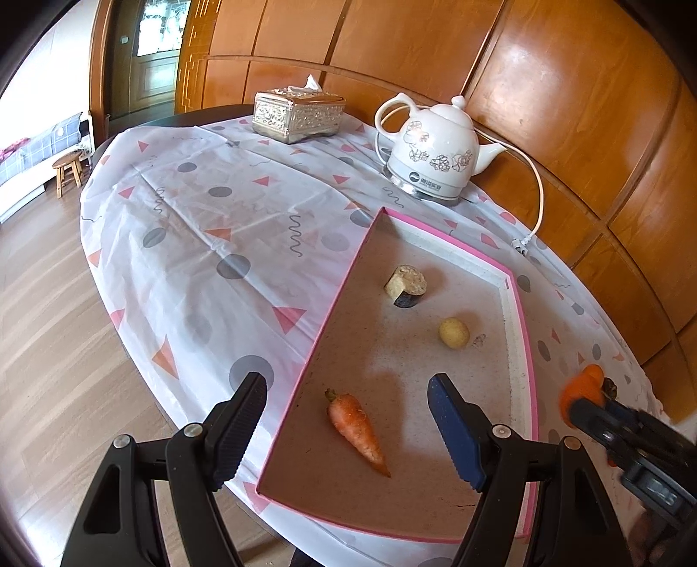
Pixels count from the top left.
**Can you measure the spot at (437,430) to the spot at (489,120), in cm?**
54.4

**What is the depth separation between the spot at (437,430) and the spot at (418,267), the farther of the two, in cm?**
11.0

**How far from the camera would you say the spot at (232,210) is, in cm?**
26.5

